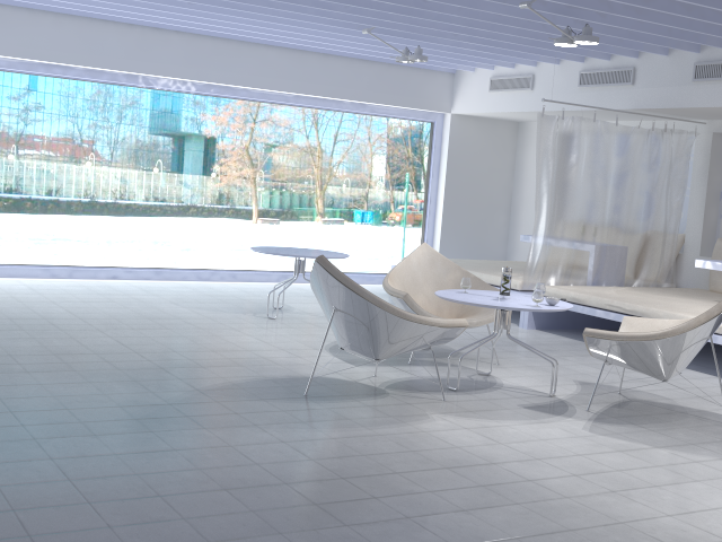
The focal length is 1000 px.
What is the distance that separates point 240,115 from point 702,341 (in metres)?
7.70

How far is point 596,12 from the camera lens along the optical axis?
727 cm

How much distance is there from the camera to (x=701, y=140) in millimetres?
9574

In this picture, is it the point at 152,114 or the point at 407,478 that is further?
the point at 152,114

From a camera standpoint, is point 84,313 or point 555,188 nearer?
point 84,313

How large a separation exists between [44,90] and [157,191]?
1.67 m

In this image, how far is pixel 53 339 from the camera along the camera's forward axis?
642cm

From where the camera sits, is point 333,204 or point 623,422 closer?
point 623,422

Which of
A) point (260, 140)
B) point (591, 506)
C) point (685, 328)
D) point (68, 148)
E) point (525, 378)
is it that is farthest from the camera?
point (260, 140)

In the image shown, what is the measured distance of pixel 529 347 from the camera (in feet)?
19.5

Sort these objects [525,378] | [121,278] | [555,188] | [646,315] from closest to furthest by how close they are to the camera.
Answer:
[525,378]
[646,315]
[555,188]
[121,278]

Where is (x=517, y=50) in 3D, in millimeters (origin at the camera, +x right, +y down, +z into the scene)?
(1431, -2021, 9123)

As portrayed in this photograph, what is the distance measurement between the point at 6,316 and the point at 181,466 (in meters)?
3.69

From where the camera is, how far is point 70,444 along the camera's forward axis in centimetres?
413

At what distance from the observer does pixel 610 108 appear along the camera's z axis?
8884 millimetres

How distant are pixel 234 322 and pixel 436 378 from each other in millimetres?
2158

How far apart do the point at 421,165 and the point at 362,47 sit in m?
3.69

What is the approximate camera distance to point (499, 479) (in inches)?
162

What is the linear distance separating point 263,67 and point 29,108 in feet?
8.73

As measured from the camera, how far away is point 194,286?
979cm

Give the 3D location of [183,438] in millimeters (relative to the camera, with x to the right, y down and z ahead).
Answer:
(-769, 724, 4347)

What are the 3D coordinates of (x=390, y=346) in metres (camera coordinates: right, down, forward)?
(0.16, 0.40, 5.33)

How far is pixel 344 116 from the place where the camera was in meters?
12.7
